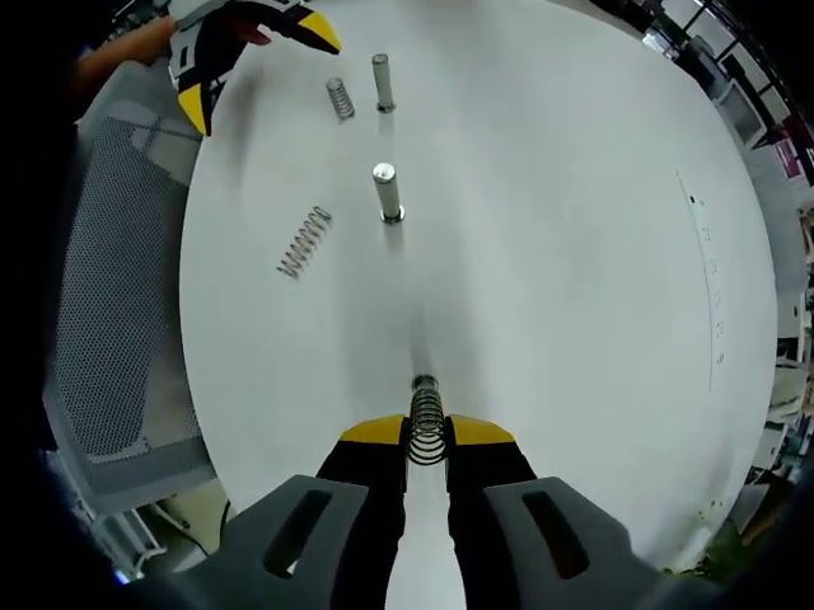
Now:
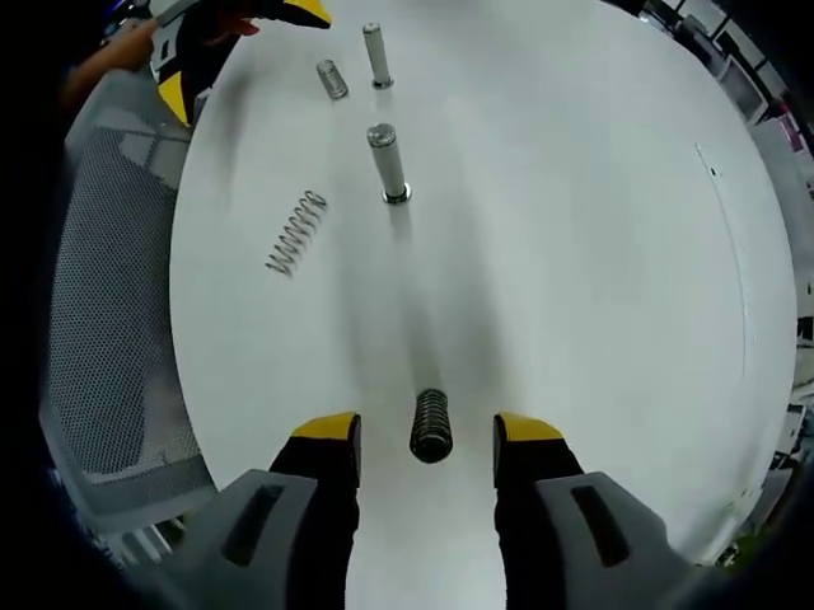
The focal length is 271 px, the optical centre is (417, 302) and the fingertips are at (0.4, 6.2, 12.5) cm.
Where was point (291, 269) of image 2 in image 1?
[299, 273]
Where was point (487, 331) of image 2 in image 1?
[467, 337]
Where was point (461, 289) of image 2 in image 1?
[445, 299]
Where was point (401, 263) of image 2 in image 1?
[394, 275]
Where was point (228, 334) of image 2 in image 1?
[237, 327]
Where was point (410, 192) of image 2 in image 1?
[404, 214]
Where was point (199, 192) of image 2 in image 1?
[209, 191]
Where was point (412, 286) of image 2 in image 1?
[403, 296]
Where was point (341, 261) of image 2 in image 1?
[343, 269]
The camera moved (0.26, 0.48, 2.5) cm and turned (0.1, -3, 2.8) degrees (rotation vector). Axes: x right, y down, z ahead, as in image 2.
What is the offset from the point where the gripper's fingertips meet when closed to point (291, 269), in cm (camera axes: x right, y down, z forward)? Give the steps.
In image 1: (299, 273)
Lens distortion: small
Corrected for the turn = (299, 273) rotated by (-0.1, 3, -2.8) degrees = (314, 279)
Disparity in x = 314 − 291 = 23 px
Pixels from centre = 314 − 417 = -103 px
Depth = (focal length × move right − pixels from centre × move ahead) / disparity = (271 × 0.26 − (-103) × 2.5) / 23 = (70.46 − (-257.5)) / 23 = 327.96 / 23 = 14.3 cm
Right of the camera ≈ -7.2 cm
Down from the camera ≈ -1.9 cm
From the fingertips = (right, down, depth) − fingertips = (-7.2, -1.9, 14.3) − (0.4, 6.2, 12.5) = (-7.6, -8.1, 1.8) cm
Would closing now pinch that exact spot? no
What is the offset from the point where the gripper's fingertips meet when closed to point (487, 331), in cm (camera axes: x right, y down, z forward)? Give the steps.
In image 1: (467, 337)
Lens distortion: small
Corrected for the turn = (467, 337) rotated by (-0.1, 3, -2.8) degrees = (484, 335)
Disparity in y = 335 − 331 = 4 px, too small to triangulate
Depth by eye ≈ 13.8 cm
Right of the camera = (x − centre x) × depth / focal length = (487 − 417) × 13.8 / 271 = 3.6 cm
Down from the camera = (y − centre y) × depth / focal length = (331 − 302) × 13.8 / 271 = 1.5 cm
From the fingertips = (right, down, depth) − fingertips = (3.6, 1.5, 13.8) − (0.4, 6.2, 12.5) = (3.2, -4.7, 1.3) cm
Would closing now pinch that exact spot? no
